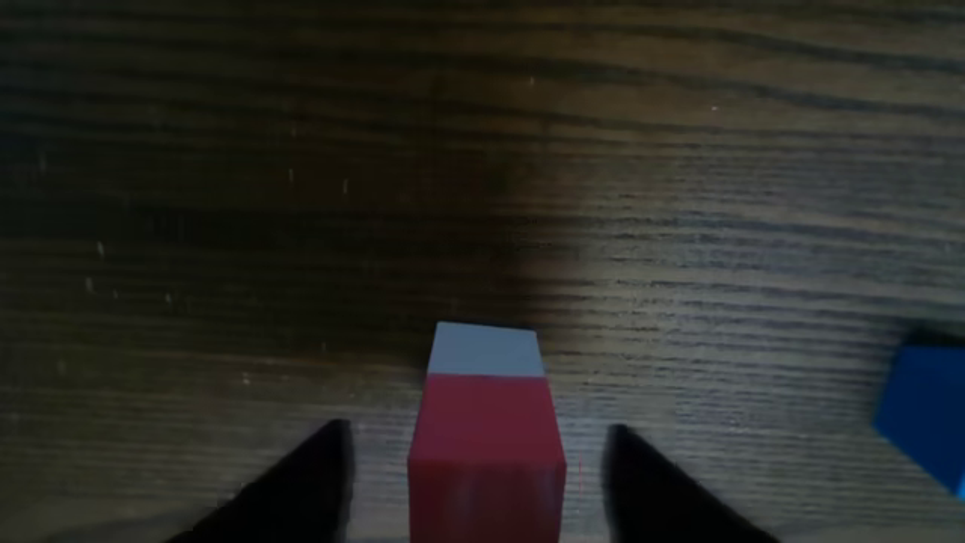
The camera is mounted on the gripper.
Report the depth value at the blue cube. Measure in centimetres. 12.0 cm
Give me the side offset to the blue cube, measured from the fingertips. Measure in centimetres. Right: 10.9 cm
